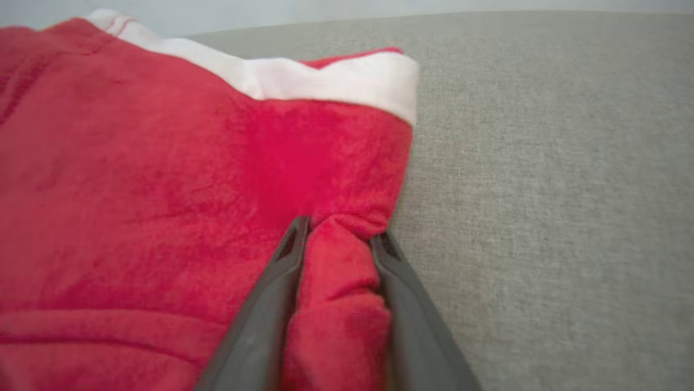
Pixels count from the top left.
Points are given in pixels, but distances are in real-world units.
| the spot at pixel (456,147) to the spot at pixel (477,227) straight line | 4 cm |
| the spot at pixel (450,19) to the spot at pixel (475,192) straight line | 17 cm |
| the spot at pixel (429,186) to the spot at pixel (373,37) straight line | 15 cm |
